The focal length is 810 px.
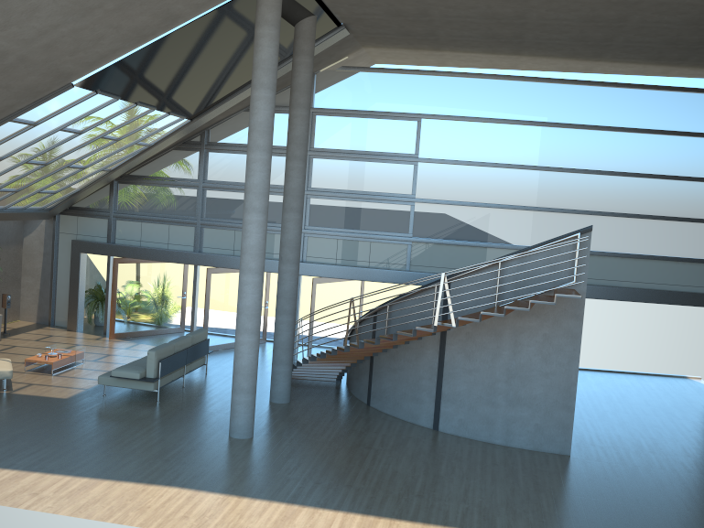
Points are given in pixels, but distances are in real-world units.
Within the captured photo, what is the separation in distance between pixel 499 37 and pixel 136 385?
9.47 meters

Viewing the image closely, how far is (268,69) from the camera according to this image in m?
12.0

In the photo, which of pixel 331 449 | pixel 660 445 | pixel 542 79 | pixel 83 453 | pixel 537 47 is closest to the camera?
pixel 83 453

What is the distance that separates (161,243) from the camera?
1938 cm

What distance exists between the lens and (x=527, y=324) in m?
12.9

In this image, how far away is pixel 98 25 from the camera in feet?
35.7

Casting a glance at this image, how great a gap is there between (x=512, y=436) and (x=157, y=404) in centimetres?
600

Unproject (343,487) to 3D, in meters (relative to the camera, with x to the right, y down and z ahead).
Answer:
(-0.11, 2.94, 10.69)

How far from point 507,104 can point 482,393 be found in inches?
292

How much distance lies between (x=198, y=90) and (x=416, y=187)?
211 inches

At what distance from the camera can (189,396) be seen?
578 inches

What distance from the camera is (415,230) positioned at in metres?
18.2

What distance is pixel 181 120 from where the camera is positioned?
55.7 feet

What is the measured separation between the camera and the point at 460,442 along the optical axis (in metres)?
13.1

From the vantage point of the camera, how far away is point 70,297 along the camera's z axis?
2002cm

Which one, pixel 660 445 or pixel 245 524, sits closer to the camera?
pixel 245 524

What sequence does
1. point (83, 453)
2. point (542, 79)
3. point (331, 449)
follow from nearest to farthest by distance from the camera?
point (83, 453)
point (331, 449)
point (542, 79)

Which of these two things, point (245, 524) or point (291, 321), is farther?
point (291, 321)

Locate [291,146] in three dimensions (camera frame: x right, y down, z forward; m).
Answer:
(-1.07, -2.08, 14.35)

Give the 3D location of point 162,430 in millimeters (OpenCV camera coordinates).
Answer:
(-2935, 2580, 12522)

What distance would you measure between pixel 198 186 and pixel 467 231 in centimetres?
633

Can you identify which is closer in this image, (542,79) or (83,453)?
(83,453)

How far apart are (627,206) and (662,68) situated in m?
3.10
